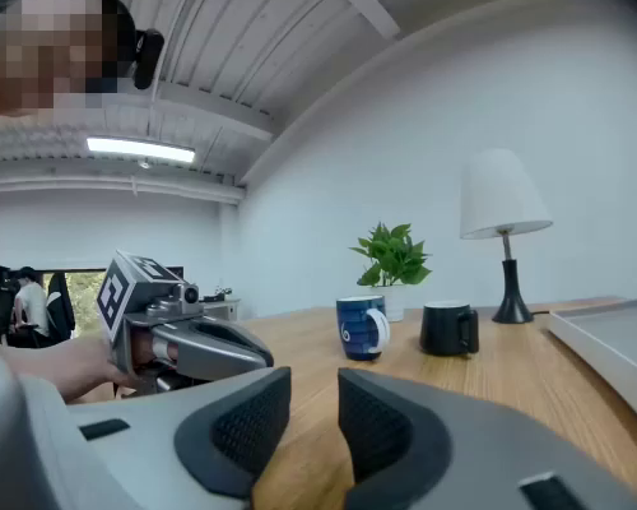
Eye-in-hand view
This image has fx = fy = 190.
Which is nearer to the camera, would you say: point (484, 188) or point (259, 244)?
The nearer one is point (484, 188).
Please report the distance between the lens and point (193, 157).
Somewhere near 1.83 metres.
From the camera, how far is point (386, 219)?
That's 1.26 metres.
